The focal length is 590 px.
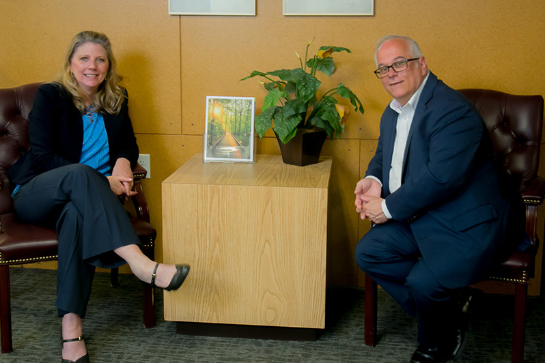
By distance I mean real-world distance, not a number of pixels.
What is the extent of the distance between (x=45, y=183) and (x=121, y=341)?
73cm

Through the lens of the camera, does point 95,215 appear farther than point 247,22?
No

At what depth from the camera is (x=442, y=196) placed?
84.4 inches

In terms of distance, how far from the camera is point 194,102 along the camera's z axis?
119 inches

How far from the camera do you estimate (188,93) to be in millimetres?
3027

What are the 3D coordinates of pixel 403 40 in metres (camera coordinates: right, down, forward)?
(0.51, -0.55, 2.29)

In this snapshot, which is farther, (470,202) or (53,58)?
(53,58)

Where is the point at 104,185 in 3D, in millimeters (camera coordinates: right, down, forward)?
(-671, 15, 2345)

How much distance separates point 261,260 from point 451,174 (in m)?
0.83

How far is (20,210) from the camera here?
2.45m

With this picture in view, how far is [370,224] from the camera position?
10.1ft

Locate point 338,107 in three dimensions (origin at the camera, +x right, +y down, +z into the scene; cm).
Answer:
(31, -35, 274)

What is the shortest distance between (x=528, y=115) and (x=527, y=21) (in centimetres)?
50

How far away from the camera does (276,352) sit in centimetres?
240

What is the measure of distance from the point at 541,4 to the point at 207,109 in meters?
1.66

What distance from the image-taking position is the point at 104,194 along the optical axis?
2.30m

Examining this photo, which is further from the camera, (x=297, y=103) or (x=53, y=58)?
(x=53, y=58)

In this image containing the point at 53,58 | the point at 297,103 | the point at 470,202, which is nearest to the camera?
the point at 470,202

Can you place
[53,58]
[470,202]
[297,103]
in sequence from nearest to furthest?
[470,202], [297,103], [53,58]

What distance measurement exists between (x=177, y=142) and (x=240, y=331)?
1.08 metres

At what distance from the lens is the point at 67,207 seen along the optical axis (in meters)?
2.29

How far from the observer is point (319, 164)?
2777 millimetres

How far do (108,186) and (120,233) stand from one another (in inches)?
8.6
